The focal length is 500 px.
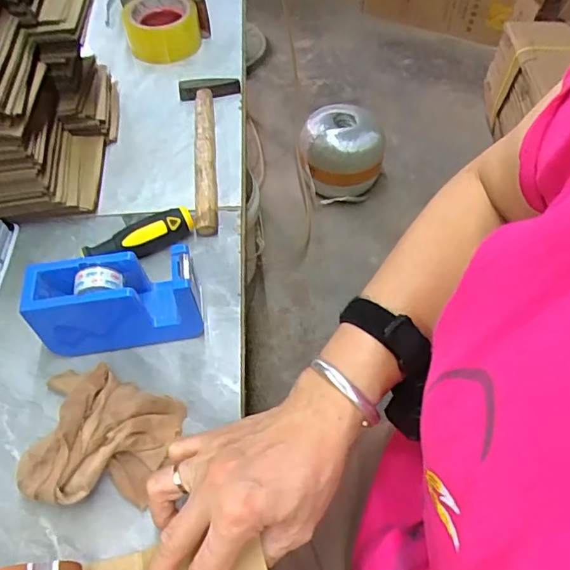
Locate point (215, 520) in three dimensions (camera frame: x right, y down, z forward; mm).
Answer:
(-41, 140, 300)

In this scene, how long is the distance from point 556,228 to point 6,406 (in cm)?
41.2

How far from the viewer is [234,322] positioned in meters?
0.452

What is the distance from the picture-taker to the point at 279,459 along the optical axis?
0.313 m

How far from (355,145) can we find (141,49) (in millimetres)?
748

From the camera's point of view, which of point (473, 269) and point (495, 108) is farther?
point (495, 108)

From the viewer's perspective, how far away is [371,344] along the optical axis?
1.104 feet

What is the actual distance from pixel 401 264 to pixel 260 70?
155.7 centimetres

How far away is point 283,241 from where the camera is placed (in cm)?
138.4

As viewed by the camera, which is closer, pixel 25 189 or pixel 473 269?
pixel 473 269

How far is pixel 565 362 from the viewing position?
170 millimetres

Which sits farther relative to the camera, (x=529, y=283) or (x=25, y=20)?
(x=25, y=20)

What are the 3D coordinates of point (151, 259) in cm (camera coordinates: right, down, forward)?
(-13.0, -2.4, 48.8)

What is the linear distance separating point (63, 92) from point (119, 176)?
9.7 centimetres

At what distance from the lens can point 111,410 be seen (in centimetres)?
36.7

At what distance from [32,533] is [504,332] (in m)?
0.344

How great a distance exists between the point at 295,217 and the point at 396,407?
3.715 ft

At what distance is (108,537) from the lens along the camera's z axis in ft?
1.159

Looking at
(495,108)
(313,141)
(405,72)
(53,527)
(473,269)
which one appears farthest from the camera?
(405,72)

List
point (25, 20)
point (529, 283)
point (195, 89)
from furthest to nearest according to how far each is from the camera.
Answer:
point (195, 89), point (25, 20), point (529, 283)

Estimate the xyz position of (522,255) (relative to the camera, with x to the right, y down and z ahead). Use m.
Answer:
(0.093, -0.012, 0.197)

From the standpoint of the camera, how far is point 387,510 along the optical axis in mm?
375

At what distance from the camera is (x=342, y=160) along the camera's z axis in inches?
52.88
